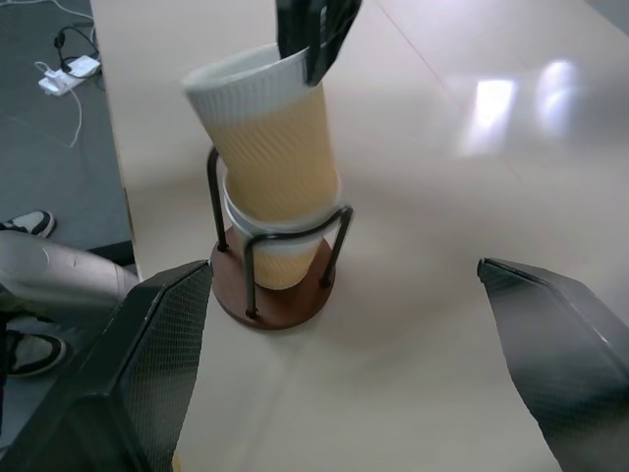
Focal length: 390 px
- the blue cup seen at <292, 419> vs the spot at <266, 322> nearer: not in the image
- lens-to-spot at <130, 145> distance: 39 cm
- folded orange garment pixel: folded orange garment not found
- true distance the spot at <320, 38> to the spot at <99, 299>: 46 cm
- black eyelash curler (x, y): not found
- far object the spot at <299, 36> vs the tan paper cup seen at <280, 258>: the tan paper cup seen at <280, 258>
